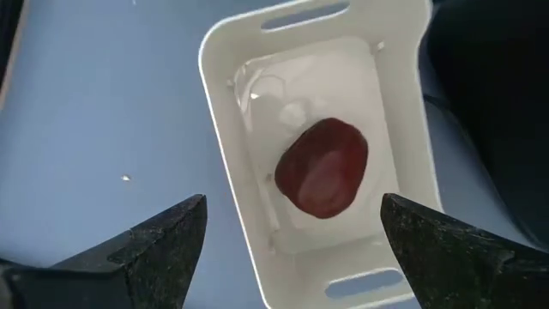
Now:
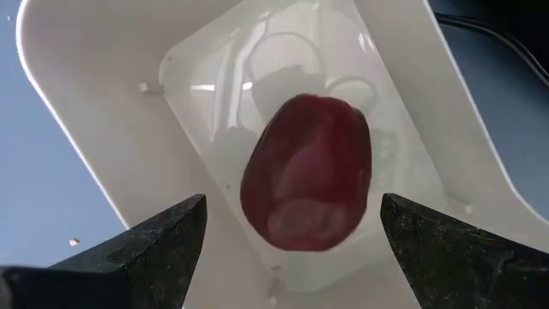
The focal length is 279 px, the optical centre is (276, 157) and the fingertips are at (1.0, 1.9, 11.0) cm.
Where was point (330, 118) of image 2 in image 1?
[349, 137]
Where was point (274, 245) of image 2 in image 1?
[298, 207]
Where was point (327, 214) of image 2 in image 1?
[335, 194]
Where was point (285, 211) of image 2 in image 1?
[311, 186]
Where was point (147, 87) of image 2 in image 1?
[231, 83]
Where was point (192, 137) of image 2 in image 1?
[248, 122]
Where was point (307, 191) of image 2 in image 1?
[327, 177]
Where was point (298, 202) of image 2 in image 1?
[321, 183]
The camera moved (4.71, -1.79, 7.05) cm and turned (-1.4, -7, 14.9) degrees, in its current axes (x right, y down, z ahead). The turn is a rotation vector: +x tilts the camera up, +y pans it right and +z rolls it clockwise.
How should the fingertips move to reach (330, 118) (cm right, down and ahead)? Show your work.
In image 1: (349, 137)
Lens distortion: small
Without the rotation = (349, 137) rotated by (1.4, 7, -14.9) degrees = (378, 106)
Disparity in x = 378 - 330 = 48 px
Pixels from centre = 378 - 276 = 102 px
Depth = (focal length · move right - pixels from centre · move ahead) / disparity = (279 · 4.71 - 102 · 7.05) / 48 = (1314.09 - 719.1) / 48 = 594.99 / 48 = 12.4 cm
Right of the camera = (x - centre x) · depth / focal length = (330 - 276) · 12.4 / 279 = 2.4 cm
Down from the camera = (y - centre y) · depth / focal length = (118 - 157) · 12.4 / 279 = -1.7 cm
From the fingertips = (right, down, depth) - fingertips = (2.4, -1.7, 12.4) - (1.0, 1.9, 11.0) = (1.4, -3.6, 1.4) cm
If I closed now, would that point be between the fingertips? no
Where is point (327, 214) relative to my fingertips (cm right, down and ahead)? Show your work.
In image 1: (335, 194)
Lens distortion: small
Without the rotation = (335, 194) rotated by (1.4, 7, -14.9) degrees = (378, 167)
Disparity in x = 378 - 327 = 51 px
Pixels from centre = 378 - 276 = 102 px
Depth = (focal length · move right - pixels from centre · move ahead) / disparity = (279 · 4.71 - 102 · 7.05) / 51 = (1314.09 - 719.1) / 51 = 594.99 / 51 = 11.7 cm
Right of the camera = (x - centre x) · depth / focal length = (327 - 276) · 11.7 / 279 = 2.1 cm
Down from the camera = (y - centre y) · depth / focal length = (214 - 157) · 11.7 / 279 = 2.4 cm
From the fingertips = (right, down, depth) - fingertips = (2.1, 2.4, 11.7) - (1.0, 1.9, 11.0) = (1.1, 0.5, 0.7) cm
If I closed now, would that point be between the fingertips? yes
